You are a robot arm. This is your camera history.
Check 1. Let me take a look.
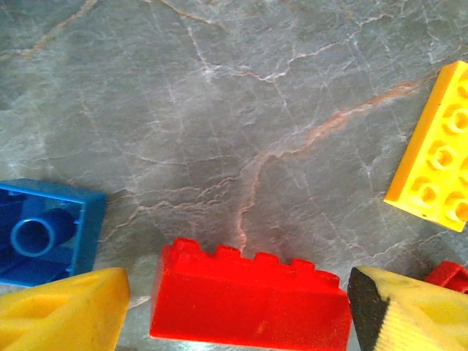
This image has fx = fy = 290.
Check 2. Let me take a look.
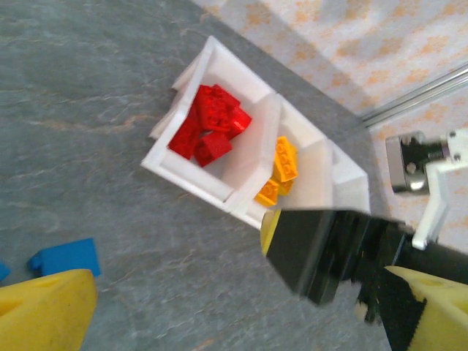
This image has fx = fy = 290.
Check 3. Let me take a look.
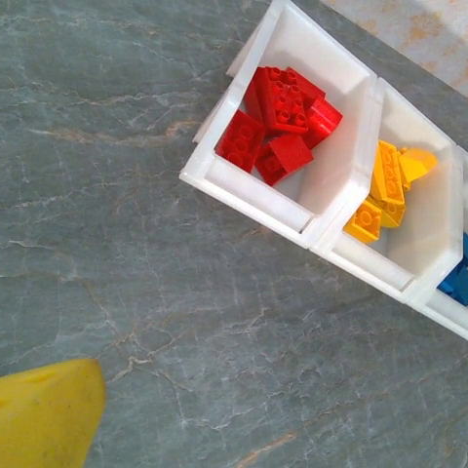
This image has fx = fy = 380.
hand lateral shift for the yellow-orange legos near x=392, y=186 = 4.1 inches to the right.
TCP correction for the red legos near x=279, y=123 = 0.4 inches to the left, then 0.6 inches up.
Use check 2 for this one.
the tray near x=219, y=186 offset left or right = 0.7 inches to the left.
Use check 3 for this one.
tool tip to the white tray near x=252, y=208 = 8.3 inches.
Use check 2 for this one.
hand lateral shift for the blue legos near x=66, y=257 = 5.1 inches to the left.
